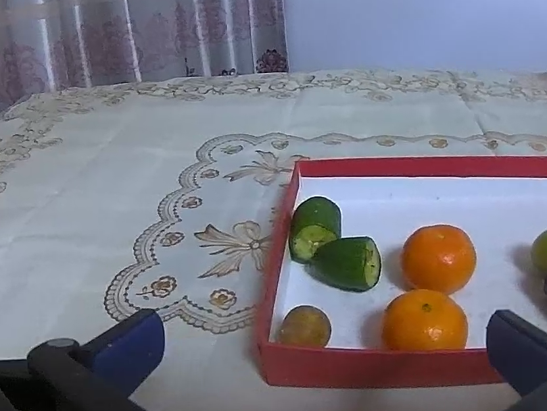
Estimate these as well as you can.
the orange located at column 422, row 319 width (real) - 41 mm.
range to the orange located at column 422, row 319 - 224 mm.
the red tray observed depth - 371 mm.
